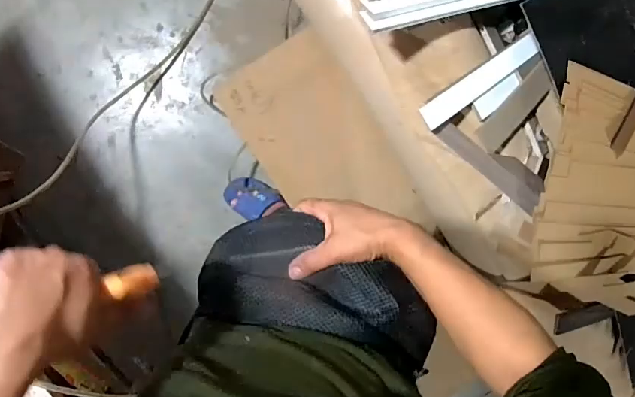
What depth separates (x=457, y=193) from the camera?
3.330 ft

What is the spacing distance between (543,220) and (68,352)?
90.1 cm

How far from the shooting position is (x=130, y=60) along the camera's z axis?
1.18 meters

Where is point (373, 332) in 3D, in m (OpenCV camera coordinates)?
(0.054, 0.129, 0.431)

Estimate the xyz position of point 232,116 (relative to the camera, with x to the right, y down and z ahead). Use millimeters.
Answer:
(-218, -209, 1166)

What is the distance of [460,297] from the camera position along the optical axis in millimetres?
374

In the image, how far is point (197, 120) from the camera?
1.24 metres

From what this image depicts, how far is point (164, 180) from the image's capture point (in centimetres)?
124.4

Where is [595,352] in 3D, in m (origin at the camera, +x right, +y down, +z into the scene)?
(0.772, 0.447, 1.076)

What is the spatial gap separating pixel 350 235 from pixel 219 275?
0.14 m

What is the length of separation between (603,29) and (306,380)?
873mm

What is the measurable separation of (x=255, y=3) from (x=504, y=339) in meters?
1.11

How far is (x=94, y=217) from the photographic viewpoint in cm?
120.4

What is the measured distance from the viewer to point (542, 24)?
765mm

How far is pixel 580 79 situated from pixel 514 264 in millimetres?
440

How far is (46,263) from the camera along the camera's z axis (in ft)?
0.91

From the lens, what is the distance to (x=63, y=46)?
113.6 cm
